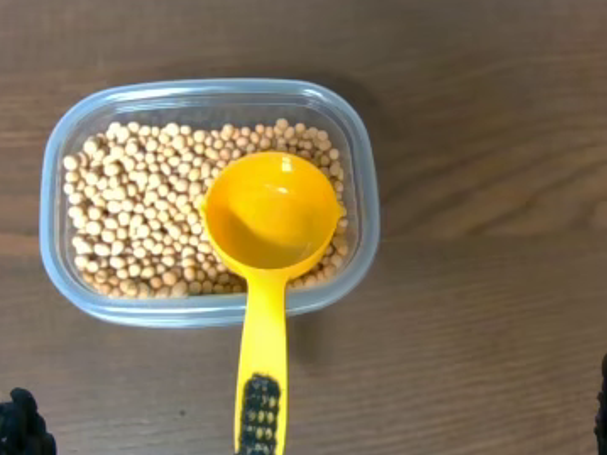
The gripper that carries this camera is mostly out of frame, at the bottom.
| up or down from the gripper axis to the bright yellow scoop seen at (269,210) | down |
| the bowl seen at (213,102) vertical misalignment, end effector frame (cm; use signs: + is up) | 1.5 |
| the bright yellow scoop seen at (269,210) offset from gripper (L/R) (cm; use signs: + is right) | -1.8 |
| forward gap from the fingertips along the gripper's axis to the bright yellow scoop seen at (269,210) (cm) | 18.4 |
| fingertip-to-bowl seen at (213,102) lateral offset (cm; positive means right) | -4.8 |
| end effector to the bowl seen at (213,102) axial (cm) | 21.3 |
